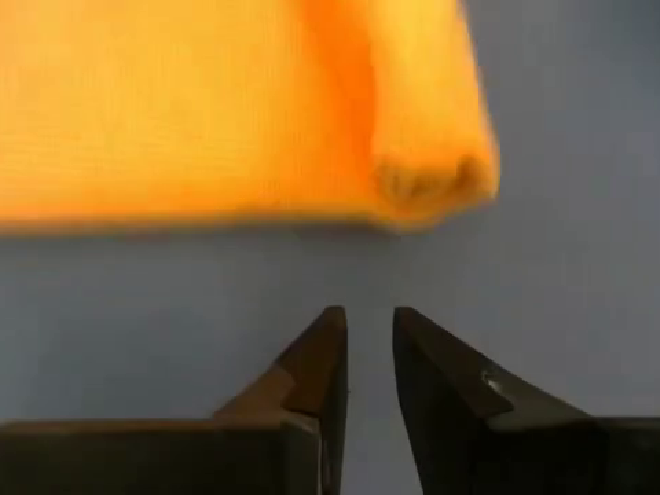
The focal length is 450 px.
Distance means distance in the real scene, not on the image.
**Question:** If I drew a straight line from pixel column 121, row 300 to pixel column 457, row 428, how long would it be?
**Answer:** 9.8 cm

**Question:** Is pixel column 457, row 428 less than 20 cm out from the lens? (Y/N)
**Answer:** Y

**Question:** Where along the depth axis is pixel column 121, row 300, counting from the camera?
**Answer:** 12.4 cm

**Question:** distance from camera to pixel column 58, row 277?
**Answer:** 12.2 cm

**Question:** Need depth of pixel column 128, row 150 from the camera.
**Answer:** 12.4 cm

